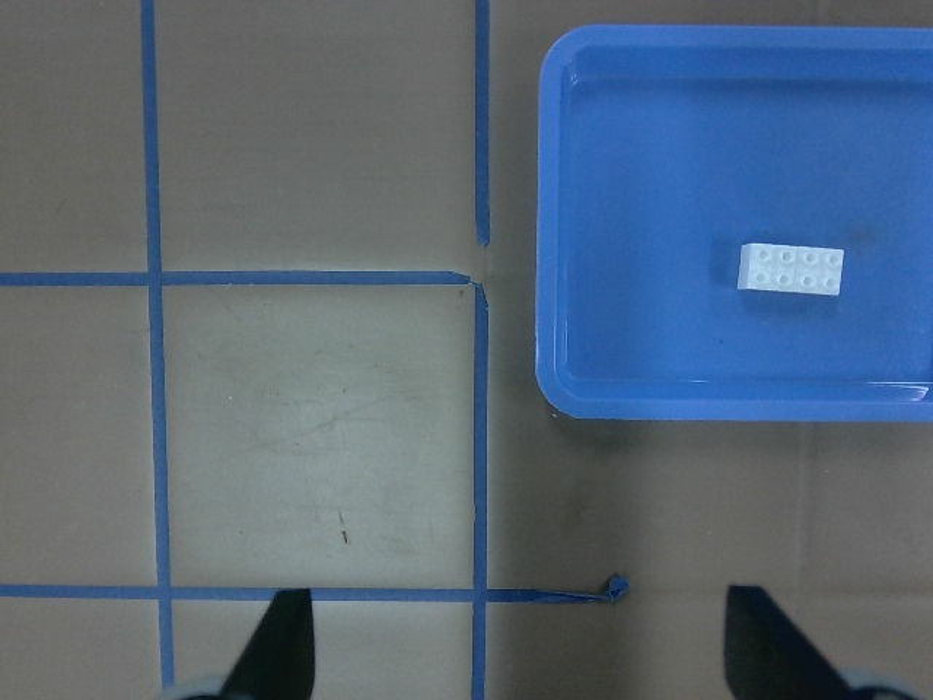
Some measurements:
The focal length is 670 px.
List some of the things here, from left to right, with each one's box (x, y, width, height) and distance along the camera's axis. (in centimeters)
1. blue plastic tray: [536, 26, 397, 395], 48.5 cm
2. white toy brick: [738, 244, 106, 52], 47.0 cm

